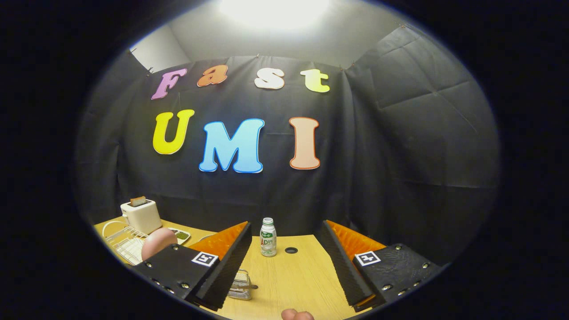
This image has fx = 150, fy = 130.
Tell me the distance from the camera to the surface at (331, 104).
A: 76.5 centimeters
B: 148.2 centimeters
A
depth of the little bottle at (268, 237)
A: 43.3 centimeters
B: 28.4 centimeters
A
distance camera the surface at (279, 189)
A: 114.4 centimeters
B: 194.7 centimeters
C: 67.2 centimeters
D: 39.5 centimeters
C
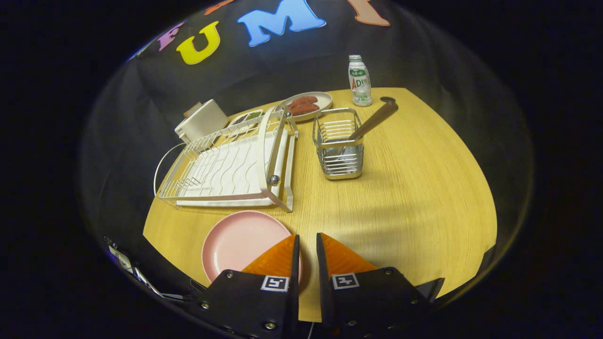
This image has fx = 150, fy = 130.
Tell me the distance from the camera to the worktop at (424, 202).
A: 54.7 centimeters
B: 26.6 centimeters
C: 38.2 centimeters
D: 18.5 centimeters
D
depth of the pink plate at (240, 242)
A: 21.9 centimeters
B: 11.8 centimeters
A
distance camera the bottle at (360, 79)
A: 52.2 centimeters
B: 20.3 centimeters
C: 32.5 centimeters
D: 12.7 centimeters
C
